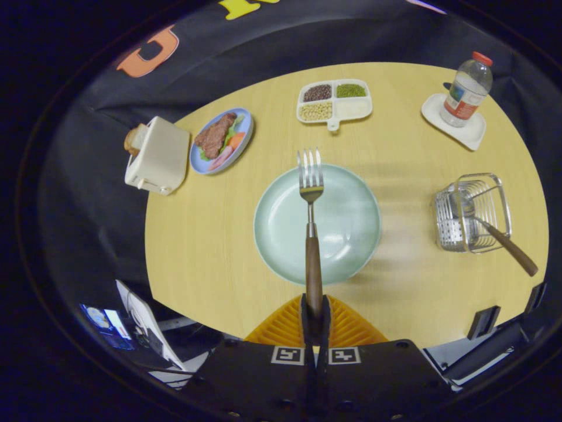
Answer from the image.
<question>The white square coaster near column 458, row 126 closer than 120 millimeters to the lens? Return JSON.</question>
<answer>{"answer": false}</answer>
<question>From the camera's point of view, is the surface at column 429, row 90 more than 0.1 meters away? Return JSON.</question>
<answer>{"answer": true}</answer>
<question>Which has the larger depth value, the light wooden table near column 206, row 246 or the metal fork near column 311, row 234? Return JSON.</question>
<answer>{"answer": "light wooden table"}</answer>
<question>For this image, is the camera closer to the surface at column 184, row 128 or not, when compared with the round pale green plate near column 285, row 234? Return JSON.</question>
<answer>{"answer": false}</answer>
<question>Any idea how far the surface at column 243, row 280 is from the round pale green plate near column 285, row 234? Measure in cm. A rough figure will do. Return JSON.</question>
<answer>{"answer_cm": 13}</answer>
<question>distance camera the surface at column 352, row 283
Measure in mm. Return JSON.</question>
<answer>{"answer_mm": 238}</answer>
